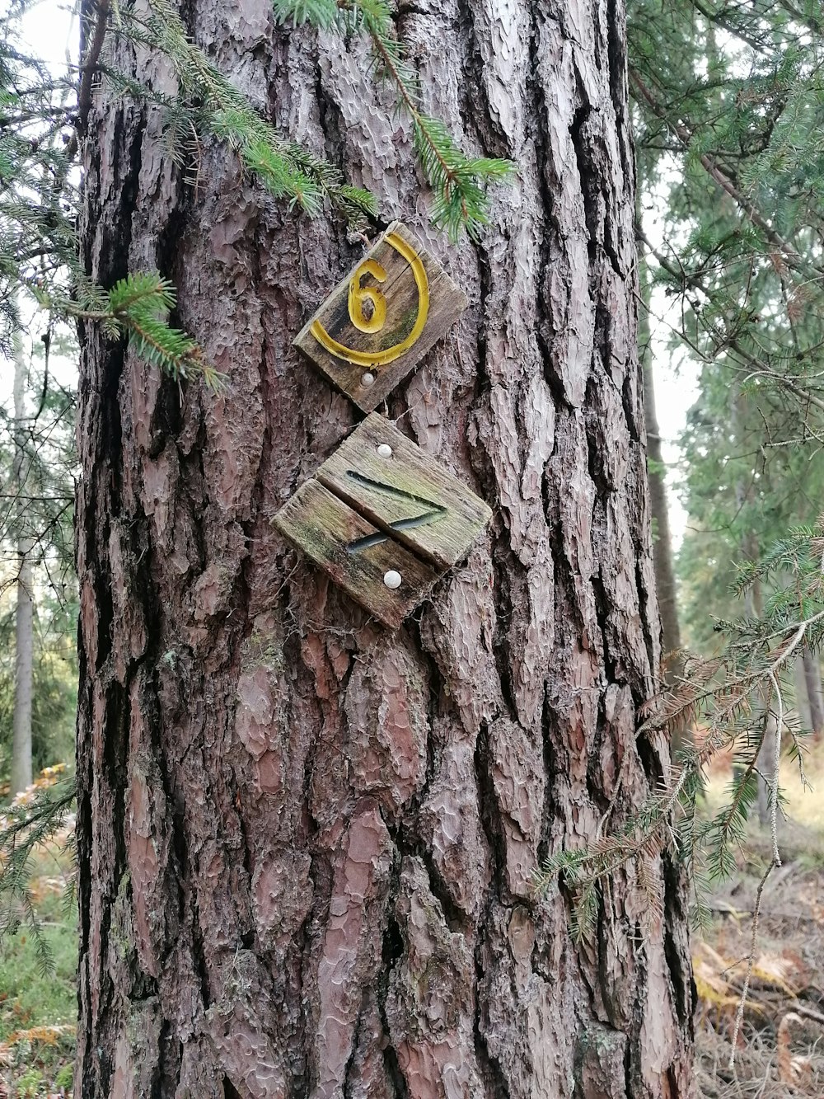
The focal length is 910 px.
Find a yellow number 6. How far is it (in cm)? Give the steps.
Location: (367, 296)
Opposite edges: (367, 260), (367, 331)
Size in the image = 331 - 260 = 71 px
Real size ~ 4.9 cm
Distance from the camera = focal length * real size / size in the image = 910 * 4.9 / 71 = 62.8 cm
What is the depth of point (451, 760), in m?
0.622
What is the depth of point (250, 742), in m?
0.618
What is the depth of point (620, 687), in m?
0.704
